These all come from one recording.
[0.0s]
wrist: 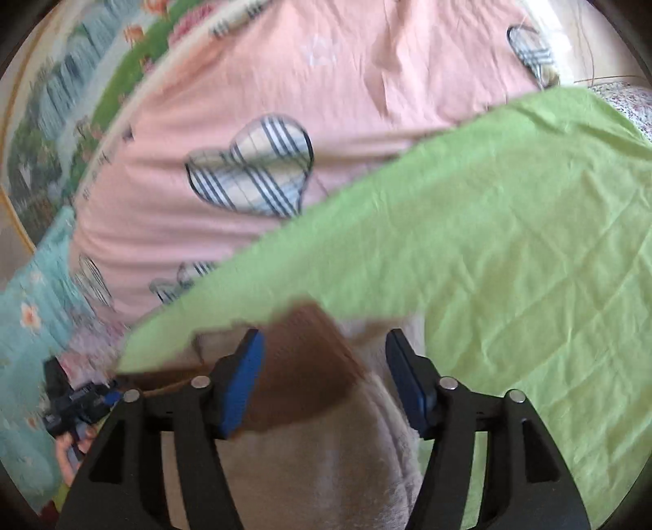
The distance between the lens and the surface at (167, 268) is 45 cm.
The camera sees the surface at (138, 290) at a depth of 48 cm.
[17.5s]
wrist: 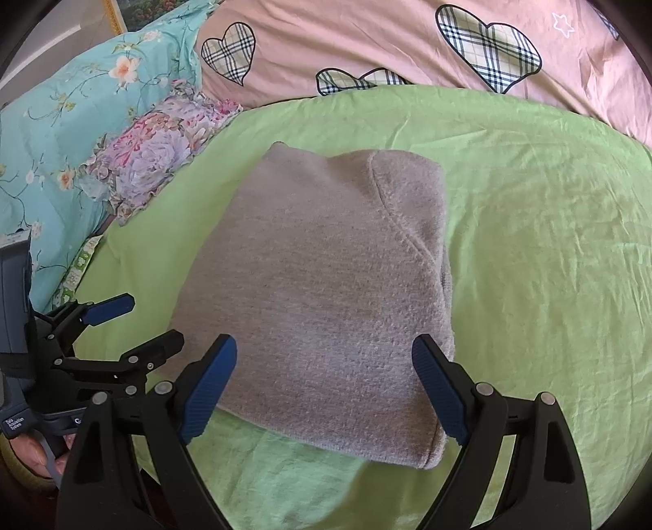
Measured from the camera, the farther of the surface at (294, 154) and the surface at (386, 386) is the surface at (294, 154).
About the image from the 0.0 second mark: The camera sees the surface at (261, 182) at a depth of 37 cm.
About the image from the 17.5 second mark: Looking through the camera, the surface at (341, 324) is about 16 cm away.
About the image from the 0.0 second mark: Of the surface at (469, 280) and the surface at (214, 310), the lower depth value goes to the surface at (469, 280).
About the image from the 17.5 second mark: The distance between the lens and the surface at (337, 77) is 42 cm.
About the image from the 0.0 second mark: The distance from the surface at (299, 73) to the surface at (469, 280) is 35 cm.
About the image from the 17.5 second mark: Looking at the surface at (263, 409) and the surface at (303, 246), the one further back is the surface at (303, 246).
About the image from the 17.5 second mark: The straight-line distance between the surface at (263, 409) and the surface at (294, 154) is 29 cm.
